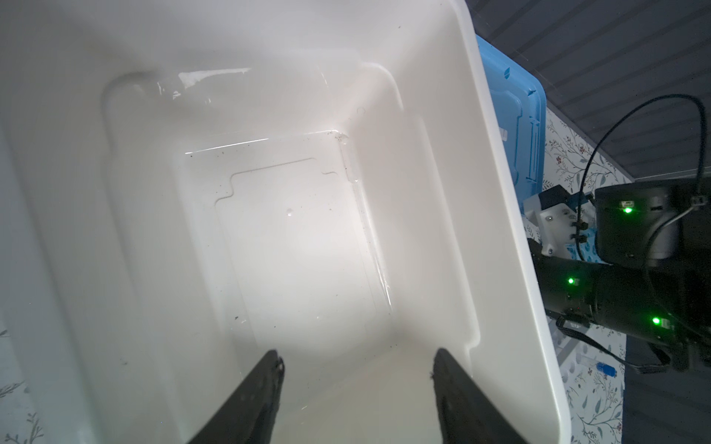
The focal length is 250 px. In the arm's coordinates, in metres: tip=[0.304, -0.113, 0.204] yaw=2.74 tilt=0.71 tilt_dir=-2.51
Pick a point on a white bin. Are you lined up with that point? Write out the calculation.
White bin: pixel (257, 156)
Where the gripper would land, going straight down: (281, 294)
Gap right in the picture ≈ -0.030 m
Gap up in the picture ≈ 0.138 m
Picture right, in the arm's axes = (cos(yaw), sin(yaw)) = (cos(2.74), sin(2.74)) = (-0.920, 0.391)
Picture up, in the arm's axes = (-sin(yaw), cos(yaw)) = (-0.391, -0.920)
Move = gap right * picture right + gap up * picture up = -0.030 * (-0.920, 0.391) + 0.138 * (-0.391, -0.920) = (-0.026, -0.139) m
Target = tip + move = (0.304, -0.113) + (-0.026, -0.139) = (0.278, -0.252) m
Distance to move = sqrt((-0.026)^2 + (-0.139)^2) = 0.141 m
Lined up (within 0.02 m)? 0.141 >= 0.02, so no
